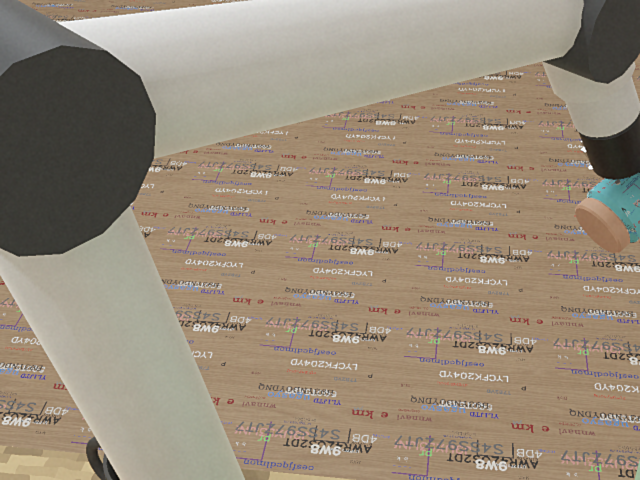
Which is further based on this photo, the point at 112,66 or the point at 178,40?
the point at 178,40

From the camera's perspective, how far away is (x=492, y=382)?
2141mm

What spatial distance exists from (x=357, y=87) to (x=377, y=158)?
2381 mm

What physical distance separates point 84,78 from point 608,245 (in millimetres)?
646

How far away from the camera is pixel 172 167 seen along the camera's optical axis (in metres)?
2.907

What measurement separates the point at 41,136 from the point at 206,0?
3.693 m

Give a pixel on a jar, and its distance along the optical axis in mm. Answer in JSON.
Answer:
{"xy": [612, 213], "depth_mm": 877}

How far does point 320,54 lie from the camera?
506 millimetres

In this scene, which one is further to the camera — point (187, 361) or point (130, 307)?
point (187, 361)

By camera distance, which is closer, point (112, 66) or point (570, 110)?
point (112, 66)

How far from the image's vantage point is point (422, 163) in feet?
9.446

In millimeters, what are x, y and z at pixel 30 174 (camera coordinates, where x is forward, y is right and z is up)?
(378, -114, 26)

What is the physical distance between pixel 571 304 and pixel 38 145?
210.7 centimetres

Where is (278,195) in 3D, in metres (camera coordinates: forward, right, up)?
(2.767, -0.120, 0.129)

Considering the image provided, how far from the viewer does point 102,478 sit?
0.834 metres

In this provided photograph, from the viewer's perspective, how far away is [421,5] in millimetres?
577

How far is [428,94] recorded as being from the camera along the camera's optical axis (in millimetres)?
3223

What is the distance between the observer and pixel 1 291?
2.456 metres
